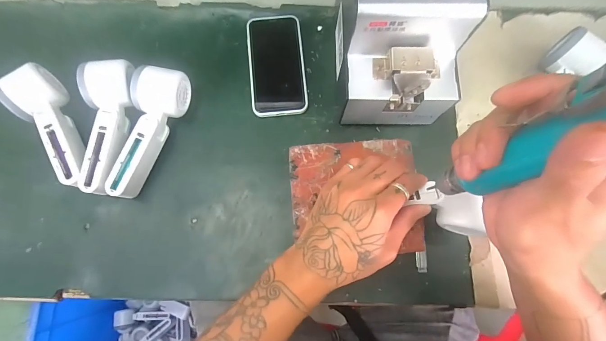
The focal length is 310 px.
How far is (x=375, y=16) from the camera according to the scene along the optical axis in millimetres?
299

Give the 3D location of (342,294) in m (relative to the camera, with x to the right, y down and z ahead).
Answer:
(0.046, 0.145, 0.364)

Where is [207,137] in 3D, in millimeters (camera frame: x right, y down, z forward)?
(-124, -43, 406)

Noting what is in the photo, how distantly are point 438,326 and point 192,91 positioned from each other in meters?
0.508

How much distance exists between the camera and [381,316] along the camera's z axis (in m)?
0.529

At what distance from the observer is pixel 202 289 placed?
366 millimetres

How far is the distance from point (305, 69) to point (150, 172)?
0.246 m

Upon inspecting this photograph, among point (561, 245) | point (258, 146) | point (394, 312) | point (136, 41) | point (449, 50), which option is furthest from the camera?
point (394, 312)

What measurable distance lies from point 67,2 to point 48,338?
0.751 m

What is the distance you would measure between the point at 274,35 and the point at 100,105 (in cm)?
24.0

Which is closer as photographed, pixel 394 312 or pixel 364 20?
pixel 364 20

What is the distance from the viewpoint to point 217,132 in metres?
0.409

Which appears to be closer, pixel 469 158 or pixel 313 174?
pixel 469 158

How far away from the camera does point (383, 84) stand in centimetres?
34.6

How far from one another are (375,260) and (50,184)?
0.408 meters

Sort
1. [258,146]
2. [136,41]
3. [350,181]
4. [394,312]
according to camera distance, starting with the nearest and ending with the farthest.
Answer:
1. [350,181]
2. [258,146]
3. [136,41]
4. [394,312]

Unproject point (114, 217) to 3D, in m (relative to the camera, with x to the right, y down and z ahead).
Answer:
(-0.236, 0.059, 0.389)

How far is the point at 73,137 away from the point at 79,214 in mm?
96

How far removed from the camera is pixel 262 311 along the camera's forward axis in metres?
0.277

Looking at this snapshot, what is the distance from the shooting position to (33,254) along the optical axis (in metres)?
0.375

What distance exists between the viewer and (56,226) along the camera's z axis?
0.384 meters

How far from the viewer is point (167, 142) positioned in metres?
0.406

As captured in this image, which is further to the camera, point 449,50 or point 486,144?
point 449,50
